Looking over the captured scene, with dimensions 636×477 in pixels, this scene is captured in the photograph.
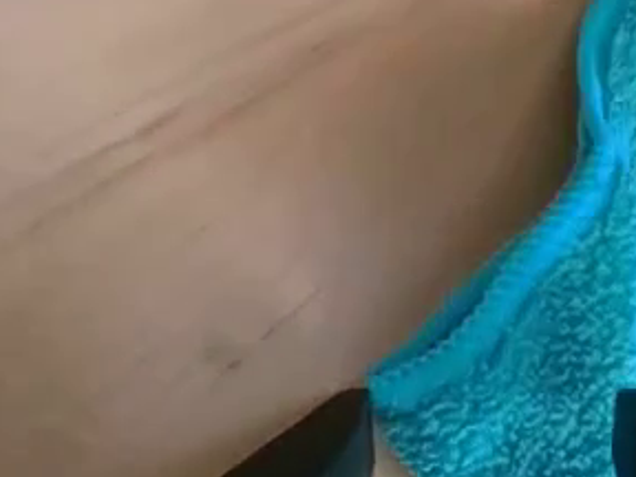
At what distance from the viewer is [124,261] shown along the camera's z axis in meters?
0.106

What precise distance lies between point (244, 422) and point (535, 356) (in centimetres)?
4.9

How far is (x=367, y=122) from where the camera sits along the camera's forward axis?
0.126m

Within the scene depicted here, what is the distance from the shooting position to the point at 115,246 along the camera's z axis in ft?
0.346

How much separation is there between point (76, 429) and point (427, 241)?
0.208ft

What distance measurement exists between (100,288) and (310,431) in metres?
0.037

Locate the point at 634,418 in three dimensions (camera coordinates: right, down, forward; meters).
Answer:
(0.042, 0.024, 0.089)

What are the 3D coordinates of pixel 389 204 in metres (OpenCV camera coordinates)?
(0.013, -0.006, 0.125)

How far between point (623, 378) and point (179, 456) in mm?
75

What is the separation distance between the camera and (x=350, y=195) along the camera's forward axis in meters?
0.122

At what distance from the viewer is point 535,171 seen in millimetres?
140

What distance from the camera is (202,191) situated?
11.2 cm

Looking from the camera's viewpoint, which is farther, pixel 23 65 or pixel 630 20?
pixel 630 20

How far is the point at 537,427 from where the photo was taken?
0.374 feet

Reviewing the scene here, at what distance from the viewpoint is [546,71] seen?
0.146 m

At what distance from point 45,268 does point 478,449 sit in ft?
0.226

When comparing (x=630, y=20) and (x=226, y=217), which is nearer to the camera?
(x=226, y=217)

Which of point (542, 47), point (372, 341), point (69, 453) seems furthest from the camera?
point (542, 47)

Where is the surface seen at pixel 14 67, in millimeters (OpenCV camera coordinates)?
(-40, -23, 105)

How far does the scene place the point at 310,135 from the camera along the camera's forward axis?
0.397 feet

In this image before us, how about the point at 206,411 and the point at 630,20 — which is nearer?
the point at 206,411

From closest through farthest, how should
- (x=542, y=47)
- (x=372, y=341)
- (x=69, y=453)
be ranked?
(x=69, y=453) → (x=372, y=341) → (x=542, y=47)
